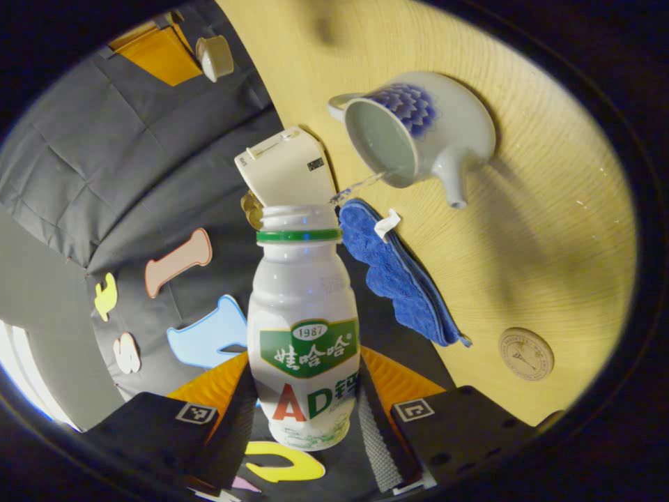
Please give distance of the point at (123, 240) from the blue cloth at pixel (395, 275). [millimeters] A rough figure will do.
roughly 1066 millimeters
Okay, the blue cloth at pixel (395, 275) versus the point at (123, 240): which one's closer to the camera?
the blue cloth at pixel (395, 275)
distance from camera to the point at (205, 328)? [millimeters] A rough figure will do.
roughly 524 millimeters
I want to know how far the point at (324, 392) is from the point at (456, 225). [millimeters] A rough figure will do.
roughly 198 millimeters
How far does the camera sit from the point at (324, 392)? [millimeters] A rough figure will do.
roughly 90 millimeters
